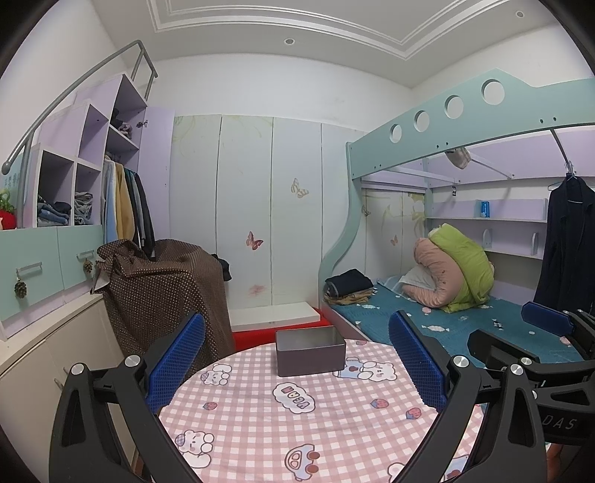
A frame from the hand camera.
Ranking the surface at (416,104) and the bunk bed near (465,320) by depth, the farther comes out as the surface at (416,104).
The dark grey open box near (310,350) is at a depth of 0.430 metres.
Looking through the camera, the surface at (158,360) is about 0.067 metres away.
Measured from the camera, the white board near (274,315) is 1.573 metres away.
Relative to the camera, the surface at (440,283) is deeper than the pink checked cloth near (298,422) by 1.049 metres.
A string stretched from the bunk bed near (465,320) to the dark grey open box near (310,350) would measure 1.263 metres.
